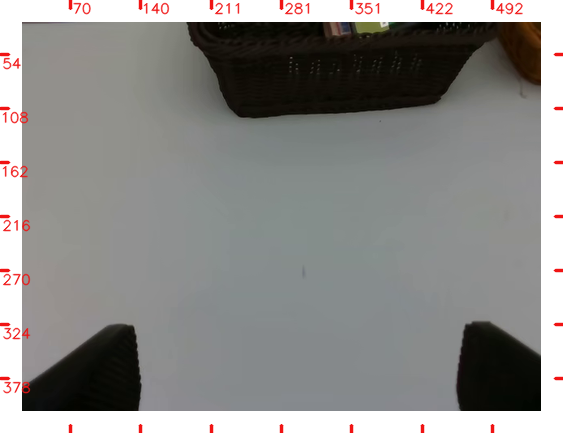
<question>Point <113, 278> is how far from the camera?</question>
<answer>Close to 41.5 centimeters.</answer>
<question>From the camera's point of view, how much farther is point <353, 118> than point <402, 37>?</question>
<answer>About 8.0 centimeters.</answer>
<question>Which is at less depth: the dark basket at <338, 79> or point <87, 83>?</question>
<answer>That's the dark basket at <338, 79>.</answer>
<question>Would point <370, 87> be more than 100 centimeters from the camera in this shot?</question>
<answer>no</answer>
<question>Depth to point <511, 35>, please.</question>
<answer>Somewhere near 56.5 centimeters.</answer>
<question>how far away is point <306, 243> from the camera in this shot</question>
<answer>Its depth is about 43.2 centimeters.</answer>
